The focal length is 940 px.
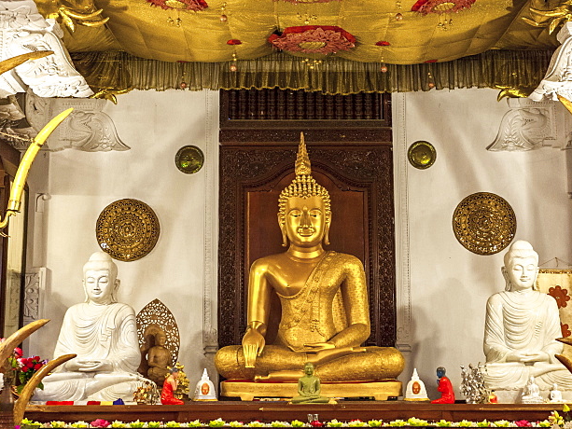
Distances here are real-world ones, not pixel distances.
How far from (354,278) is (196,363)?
1.60m

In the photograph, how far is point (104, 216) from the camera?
859cm

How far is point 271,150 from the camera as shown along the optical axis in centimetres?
864

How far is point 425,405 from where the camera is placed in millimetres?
5306

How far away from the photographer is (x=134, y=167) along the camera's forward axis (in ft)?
28.5

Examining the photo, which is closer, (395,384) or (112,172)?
(395,384)

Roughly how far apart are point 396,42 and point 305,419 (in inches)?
131

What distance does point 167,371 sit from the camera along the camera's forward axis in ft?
25.5

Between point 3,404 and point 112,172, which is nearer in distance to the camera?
point 3,404

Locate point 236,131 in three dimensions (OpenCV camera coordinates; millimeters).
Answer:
(-454, -767, 8653)

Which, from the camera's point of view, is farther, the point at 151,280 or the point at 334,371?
the point at 151,280

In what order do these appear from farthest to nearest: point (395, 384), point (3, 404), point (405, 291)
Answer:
point (405, 291)
point (395, 384)
point (3, 404)

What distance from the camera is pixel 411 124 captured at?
870 cm

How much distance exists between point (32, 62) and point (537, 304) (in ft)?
14.0

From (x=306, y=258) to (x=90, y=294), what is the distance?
187 centimetres

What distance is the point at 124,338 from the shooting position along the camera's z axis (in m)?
7.29

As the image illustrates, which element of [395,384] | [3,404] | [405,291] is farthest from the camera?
[405,291]

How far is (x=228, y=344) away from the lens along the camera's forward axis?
8.25 m

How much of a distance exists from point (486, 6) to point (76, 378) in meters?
4.01

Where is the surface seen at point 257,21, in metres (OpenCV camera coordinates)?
(-0.21, -1.43, 6.99)

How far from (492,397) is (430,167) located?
9.70 ft

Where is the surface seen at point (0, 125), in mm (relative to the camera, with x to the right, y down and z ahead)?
(-2420, -755, 7994)

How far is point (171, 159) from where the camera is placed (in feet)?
28.4
